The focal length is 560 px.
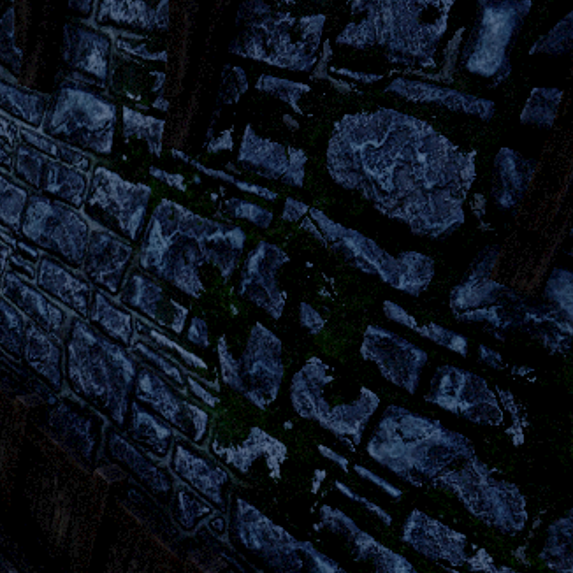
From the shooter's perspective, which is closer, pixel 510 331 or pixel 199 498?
pixel 510 331

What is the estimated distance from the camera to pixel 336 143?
301cm

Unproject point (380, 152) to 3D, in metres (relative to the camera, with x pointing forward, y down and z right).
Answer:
(2.86, -0.67, 0.48)

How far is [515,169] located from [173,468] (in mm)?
2850

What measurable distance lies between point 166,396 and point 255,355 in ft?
2.84

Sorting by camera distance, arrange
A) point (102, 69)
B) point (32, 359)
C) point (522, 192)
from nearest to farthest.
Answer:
1. point (522, 192)
2. point (102, 69)
3. point (32, 359)

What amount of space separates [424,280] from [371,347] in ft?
1.48

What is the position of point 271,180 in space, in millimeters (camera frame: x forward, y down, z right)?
(3281, -597, -72)

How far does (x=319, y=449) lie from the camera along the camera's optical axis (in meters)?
3.09

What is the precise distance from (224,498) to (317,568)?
0.76 meters

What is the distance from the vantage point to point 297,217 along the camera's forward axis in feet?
10.4

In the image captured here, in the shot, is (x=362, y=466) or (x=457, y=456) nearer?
(x=457, y=456)

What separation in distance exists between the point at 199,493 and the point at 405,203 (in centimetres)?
230

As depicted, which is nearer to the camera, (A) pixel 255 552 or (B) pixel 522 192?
(B) pixel 522 192

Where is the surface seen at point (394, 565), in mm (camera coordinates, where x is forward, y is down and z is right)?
(2806, 1459, 570)

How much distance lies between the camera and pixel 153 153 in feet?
12.7

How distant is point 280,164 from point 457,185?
3.48 feet

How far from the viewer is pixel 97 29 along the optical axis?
4.22m

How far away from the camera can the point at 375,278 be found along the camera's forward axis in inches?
113

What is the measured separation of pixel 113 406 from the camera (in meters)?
4.20

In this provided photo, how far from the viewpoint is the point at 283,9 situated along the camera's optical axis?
10.6 ft

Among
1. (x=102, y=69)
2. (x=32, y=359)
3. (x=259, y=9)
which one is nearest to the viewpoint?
(x=259, y=9)

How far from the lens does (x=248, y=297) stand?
3.39 m
